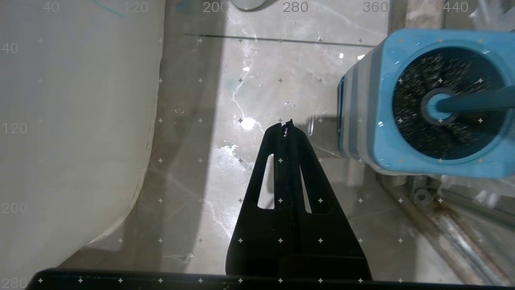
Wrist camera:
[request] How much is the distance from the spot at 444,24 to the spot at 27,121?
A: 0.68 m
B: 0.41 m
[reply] B: 0.41 m
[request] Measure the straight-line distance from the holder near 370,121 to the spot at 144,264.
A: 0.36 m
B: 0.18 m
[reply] A: 0.36 m
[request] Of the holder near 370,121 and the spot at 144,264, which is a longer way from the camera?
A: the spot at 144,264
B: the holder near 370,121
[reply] A: the spot at 144,264
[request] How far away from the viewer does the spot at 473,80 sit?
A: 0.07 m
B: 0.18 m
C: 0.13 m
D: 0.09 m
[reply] B: 0.18 m
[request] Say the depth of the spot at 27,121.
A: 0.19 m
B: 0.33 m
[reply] A: 0.19 m
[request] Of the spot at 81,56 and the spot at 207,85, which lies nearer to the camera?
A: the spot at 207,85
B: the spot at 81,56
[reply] B: the spot at 81,56
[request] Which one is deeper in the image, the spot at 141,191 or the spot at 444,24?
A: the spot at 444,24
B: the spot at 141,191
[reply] B: the spot at 141,191
